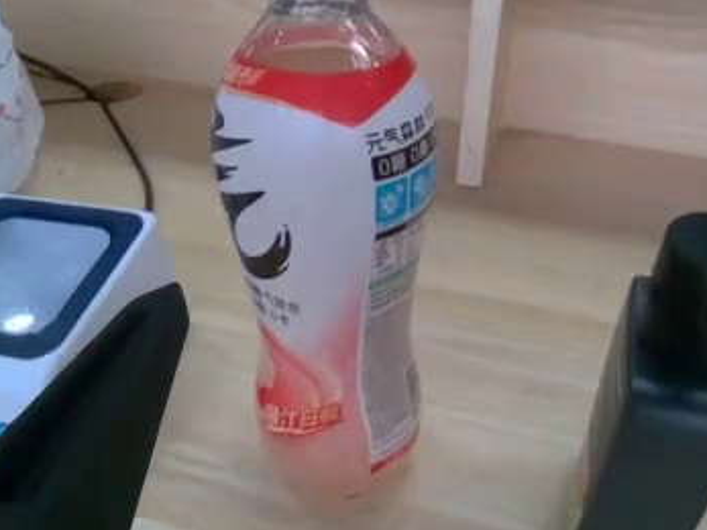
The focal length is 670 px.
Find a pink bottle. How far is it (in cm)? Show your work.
Pixel: (322, 249)
Edges: (231, 230), (422, 230)
Span in the image = 422 - 231 = 191 px
True span ≈ 5.6 cm
Depth = focal length · true span / span in the image = 670 · 5.6 / 191 = 19.6 cm
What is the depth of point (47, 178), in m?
0.48
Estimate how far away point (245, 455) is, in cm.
31.2
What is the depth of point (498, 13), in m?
0.40
